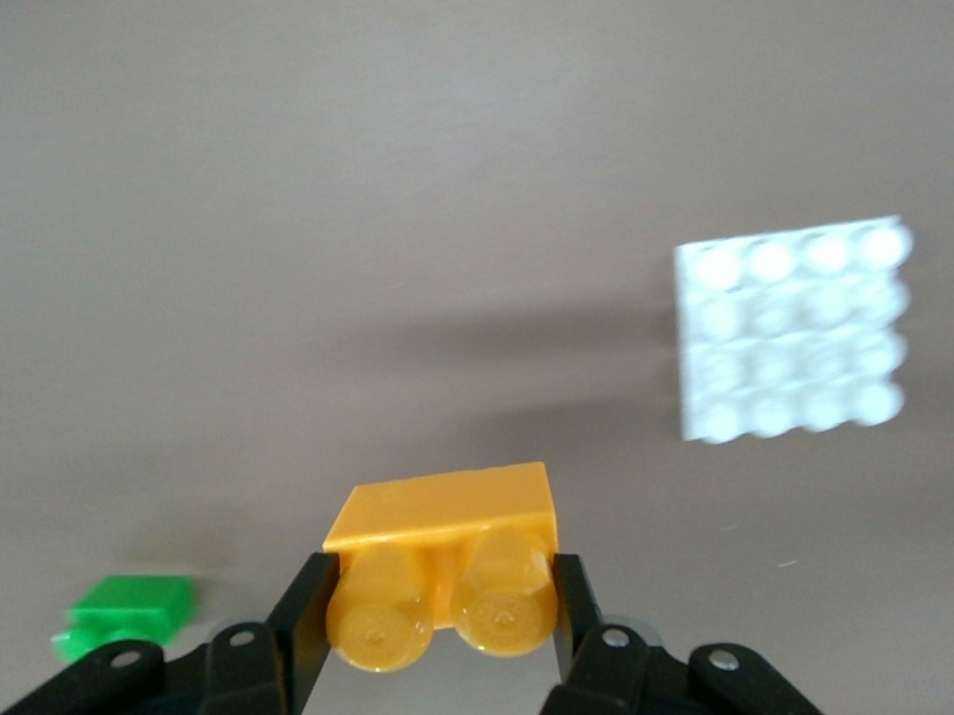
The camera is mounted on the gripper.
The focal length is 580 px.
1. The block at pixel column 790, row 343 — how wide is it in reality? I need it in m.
0.136 metres
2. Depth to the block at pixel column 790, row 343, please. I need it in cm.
35.5 centimetres
